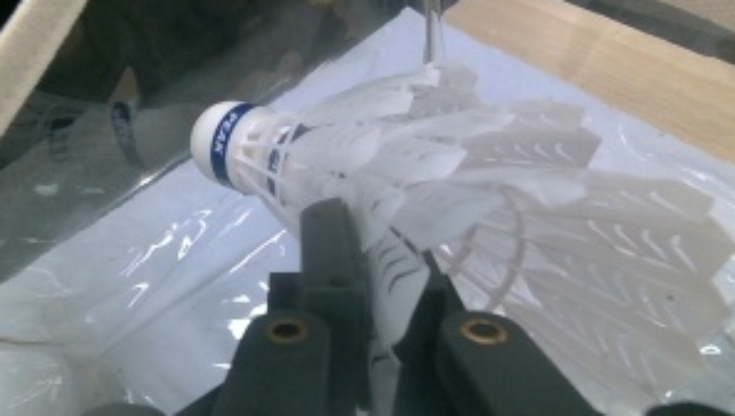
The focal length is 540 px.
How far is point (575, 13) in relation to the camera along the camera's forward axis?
0.42 meters

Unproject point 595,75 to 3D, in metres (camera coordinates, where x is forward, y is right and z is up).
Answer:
(0.377, 0.149, 0.088)

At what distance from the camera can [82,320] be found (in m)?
0.27

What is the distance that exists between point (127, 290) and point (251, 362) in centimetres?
25.0

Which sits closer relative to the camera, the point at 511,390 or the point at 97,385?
the point at 511,390

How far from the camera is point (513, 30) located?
1.358 ft

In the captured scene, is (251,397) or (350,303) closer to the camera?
(251,397)

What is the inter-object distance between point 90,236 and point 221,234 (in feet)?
0.28

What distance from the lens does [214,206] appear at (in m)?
0.31

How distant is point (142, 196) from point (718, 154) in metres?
0.34

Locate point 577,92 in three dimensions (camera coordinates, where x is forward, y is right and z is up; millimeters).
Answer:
(365, 134, 74)

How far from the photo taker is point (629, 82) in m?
0.37

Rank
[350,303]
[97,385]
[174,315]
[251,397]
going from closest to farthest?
[251,397]
[350,303]
[97,385]
[174,315]

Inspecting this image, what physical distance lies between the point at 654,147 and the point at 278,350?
12.16 inches

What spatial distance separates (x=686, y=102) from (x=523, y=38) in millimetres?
114

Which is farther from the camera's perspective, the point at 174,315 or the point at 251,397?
the point at 174,315

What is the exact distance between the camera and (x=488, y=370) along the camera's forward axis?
0.07 meters

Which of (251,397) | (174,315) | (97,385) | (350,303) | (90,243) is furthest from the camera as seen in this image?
(90,243)

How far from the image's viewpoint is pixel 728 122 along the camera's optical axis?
344 mm

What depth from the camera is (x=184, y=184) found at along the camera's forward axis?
324mm

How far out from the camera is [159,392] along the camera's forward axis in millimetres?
245

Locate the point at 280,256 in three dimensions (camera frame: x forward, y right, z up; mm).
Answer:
(288, -48, -26)

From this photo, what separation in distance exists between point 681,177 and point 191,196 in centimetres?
27.3
